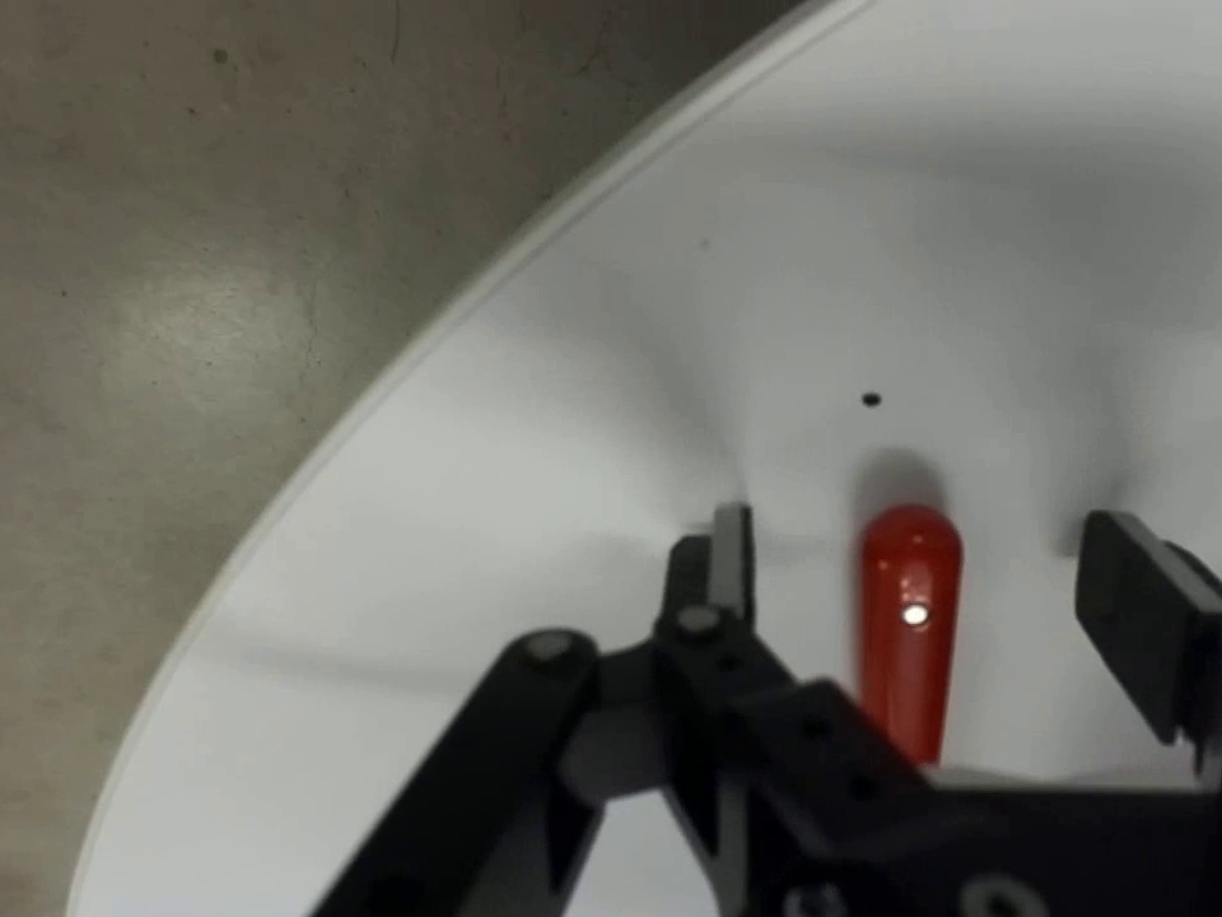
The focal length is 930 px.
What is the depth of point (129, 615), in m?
1.145
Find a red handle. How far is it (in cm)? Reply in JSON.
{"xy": [909, 637], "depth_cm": 15.8}
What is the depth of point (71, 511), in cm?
107.3
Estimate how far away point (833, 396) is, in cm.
15.3
